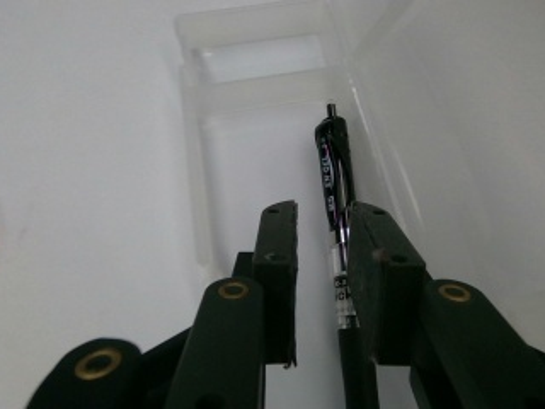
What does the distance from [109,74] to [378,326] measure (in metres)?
0.173

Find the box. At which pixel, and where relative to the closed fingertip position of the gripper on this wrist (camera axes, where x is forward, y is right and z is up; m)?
(266, 128), offset (0.057, -0.015, 0.041)

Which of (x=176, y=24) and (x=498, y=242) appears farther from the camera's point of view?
(x=176, y=24)

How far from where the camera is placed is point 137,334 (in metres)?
0.138

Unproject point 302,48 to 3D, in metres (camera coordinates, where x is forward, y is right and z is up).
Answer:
(0.186, 0.015, 0.079)

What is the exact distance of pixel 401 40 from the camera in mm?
186

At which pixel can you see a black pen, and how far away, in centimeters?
[336, 183], 13.9 centimeters

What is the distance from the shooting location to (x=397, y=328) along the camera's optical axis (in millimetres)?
72

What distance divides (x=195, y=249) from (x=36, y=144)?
0.090 m

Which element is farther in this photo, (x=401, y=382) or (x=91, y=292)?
(x=91, y=292)

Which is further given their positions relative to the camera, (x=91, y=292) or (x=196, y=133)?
(x=196, y=133)

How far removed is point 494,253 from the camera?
0.475 ft

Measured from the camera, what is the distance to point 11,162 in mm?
166

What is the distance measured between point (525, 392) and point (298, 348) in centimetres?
9.5

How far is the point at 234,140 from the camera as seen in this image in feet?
0.547

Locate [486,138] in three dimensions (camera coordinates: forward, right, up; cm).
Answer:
(16.4, 9.7, 3.0)

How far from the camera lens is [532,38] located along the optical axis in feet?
0.605

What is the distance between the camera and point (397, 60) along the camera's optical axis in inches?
7.14

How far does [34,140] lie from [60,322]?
3.30 inches
